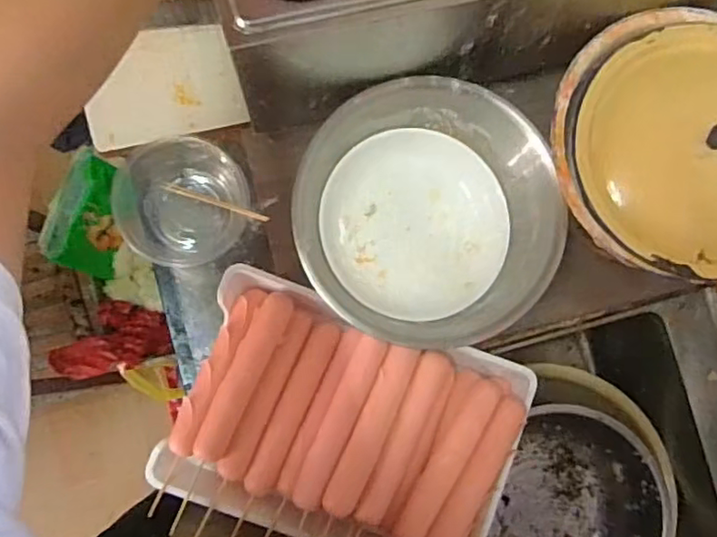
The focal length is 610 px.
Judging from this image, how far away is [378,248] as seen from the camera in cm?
56.7

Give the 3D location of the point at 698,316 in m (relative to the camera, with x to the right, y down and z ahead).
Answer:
(0.359, 0.051, 0.622)

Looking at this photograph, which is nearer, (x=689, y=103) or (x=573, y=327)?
(x=689, y=103)

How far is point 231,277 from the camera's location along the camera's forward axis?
1.788ft

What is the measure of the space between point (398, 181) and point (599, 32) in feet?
0.69

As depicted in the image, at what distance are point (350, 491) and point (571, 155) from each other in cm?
33.0

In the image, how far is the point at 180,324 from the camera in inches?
23.14

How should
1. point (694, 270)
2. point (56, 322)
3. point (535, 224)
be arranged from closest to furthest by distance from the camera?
1. point (694, 270)
2. point (535, 224)
3. point (56, 322)

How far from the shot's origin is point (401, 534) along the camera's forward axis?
0.49m

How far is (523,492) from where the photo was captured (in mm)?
700

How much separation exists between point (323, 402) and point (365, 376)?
4.6cm

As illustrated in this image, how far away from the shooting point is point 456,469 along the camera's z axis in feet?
1.63

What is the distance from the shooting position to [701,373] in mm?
615

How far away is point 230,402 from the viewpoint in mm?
525

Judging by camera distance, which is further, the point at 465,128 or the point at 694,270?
the point at 465,128

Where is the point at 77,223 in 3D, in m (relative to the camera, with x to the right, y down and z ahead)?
(-0.442, -0.069, 0.985)

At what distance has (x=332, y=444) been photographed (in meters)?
0.51

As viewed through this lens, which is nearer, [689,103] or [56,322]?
[689,103]

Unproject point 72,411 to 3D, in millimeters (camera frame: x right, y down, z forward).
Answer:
(-641, 323, 1371)

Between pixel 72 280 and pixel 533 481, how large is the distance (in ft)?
3.16

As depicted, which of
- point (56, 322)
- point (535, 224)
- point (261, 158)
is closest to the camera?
point (535, 224)

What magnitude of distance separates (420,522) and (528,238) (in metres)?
0.26

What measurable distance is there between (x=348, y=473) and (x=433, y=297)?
0.570 feet
